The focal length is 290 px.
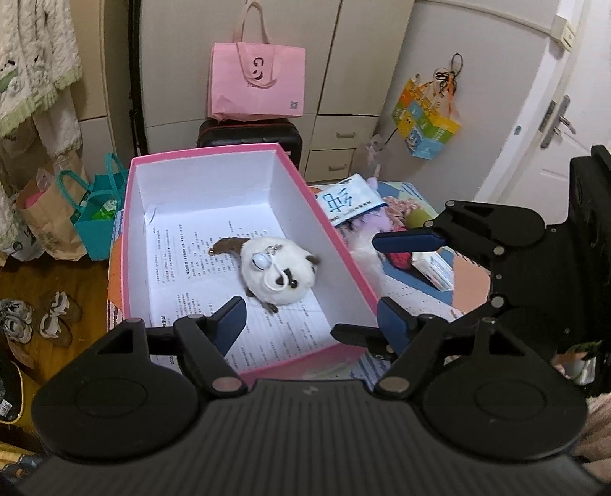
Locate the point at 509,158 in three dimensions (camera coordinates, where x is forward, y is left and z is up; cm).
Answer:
(75.2, -67.0, 25.5)

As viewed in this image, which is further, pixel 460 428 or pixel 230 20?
pixel 230 20

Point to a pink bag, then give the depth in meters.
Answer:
[257,78], 0.821 meters

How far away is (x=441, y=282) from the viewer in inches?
15.17

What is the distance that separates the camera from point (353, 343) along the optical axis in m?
0.162

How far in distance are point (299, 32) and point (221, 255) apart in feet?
2.957

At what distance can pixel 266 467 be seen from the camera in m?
0.035

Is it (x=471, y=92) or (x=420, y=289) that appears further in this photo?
(x=471, y=92)

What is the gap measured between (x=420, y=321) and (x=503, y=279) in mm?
70

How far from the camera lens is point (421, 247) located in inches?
7.82

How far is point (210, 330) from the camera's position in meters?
0.109

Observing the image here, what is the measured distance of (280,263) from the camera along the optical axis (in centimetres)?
29.7

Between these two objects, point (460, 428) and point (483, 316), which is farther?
point (483, 316)

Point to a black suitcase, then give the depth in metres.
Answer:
(249, 132), 0.888 metres

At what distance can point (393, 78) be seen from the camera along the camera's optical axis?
1.144 meters

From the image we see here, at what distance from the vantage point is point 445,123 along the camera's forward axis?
845mm

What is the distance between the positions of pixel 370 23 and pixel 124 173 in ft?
3.616

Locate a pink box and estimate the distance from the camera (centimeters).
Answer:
(336, 247), 28.5 centimeters

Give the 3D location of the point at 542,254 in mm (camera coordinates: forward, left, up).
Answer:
(129, -141, -12)

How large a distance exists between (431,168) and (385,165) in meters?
0.333
